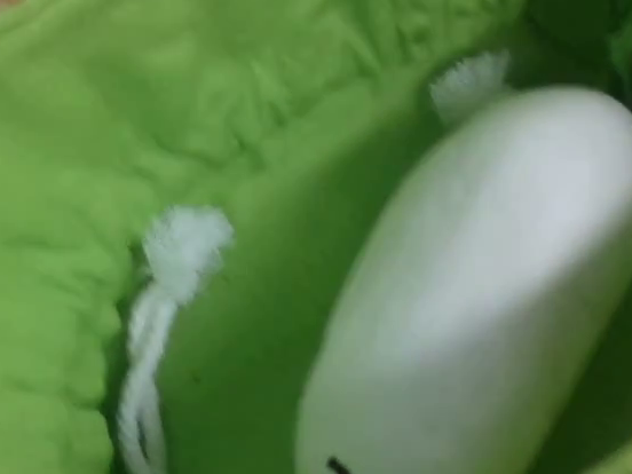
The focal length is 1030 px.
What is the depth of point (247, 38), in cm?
23.9
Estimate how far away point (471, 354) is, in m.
0.202
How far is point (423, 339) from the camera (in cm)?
20.5
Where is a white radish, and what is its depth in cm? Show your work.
Position in the image: (511, 236)
Opposite edges: (357, 262), (576, 380)
Size in the image = sqrt((576 - 357)^2 + (380 - 262)^2) = 249 px
Physical size ≈ 5.1 cm
Distance = focal length * physical size / size in the image = 1030 * 5.1 / 249 = 21.1 cm
